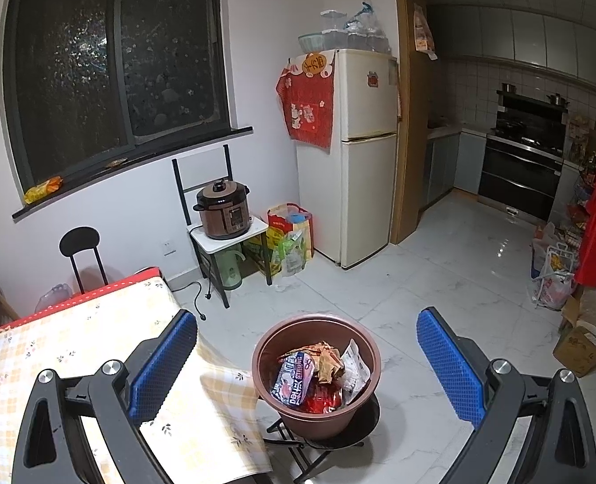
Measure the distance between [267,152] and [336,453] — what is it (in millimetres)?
1764

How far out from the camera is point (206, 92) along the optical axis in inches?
58.32

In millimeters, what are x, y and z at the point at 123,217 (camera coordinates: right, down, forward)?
(-1005, -134, 1339)

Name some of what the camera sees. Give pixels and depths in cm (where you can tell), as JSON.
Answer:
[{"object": "table", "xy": [54, 350]}, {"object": "pressure cooker", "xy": [222, 210], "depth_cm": 131.5}, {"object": "black stool", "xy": [80, 248], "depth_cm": 98.4}, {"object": "white fridge", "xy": [364, 159], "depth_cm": 146.4}, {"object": "brown trash bin", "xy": [342, 414], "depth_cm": 40.2}]

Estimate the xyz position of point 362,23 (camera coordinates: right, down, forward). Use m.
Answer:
(0.349, -1.204, 1.119)

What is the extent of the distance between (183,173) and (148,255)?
0.557 m

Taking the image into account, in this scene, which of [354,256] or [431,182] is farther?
[431,182]

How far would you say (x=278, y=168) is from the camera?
1.884 m

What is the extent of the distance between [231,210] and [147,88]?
923mm

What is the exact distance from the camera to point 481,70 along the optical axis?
2144 millimetres

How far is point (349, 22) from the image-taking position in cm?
112.6

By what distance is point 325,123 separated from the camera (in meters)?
1.400

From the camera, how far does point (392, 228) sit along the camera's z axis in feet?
6.404

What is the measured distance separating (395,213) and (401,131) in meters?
0.599

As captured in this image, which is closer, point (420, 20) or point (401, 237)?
point (420, 20)

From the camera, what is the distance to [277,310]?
156.0 cm

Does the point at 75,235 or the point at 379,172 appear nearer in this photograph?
the point at 75,235

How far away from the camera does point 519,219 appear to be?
220.5 centimetres
